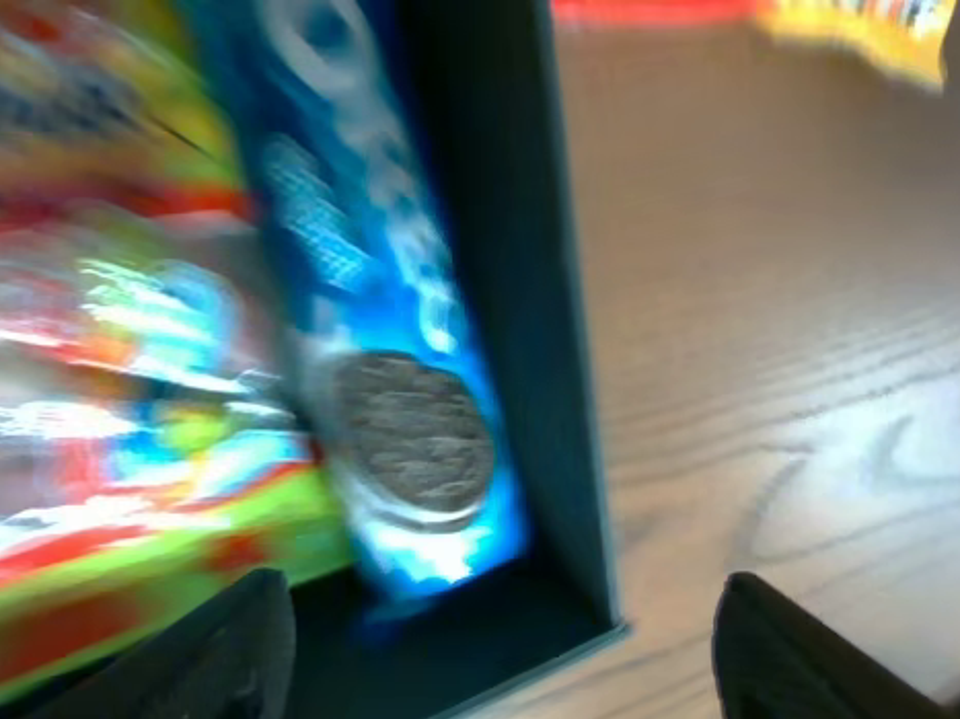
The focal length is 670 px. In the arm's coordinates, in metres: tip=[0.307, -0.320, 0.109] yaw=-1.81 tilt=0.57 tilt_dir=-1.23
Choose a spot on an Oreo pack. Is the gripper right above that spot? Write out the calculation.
Oreo pack: pixel (391, 376)
Where the gripper would land: (360, 481)
Offset right in the image ≈ 0.008 m
Offset up in the image ≈ 0.023 m
Image right, in the arm's axes = (cos(yaw), sin(yaw)) = (cos(-1.81), sin(-1.81)) = (-0.237, -0.972)
Image up, in the arm's axes = (-sin(yaw), cos(yaw)) = (0.972, -0.237)
Move = offset right · image right + offset up · image up = 0.008 · (-0.237, -0.972) + 0.023 · (0.972, -0.237) = (0.020, -0.013) m
Target = tip + move = (0.307, -0.320) + (0.020, -0.013) = (0.327, -0.333) m
Distance to move = √(0.020² + (-0.013)²) = 0.024 m
Lined up (within 0.02 m)? 0.024 ≥ 0.02, so no
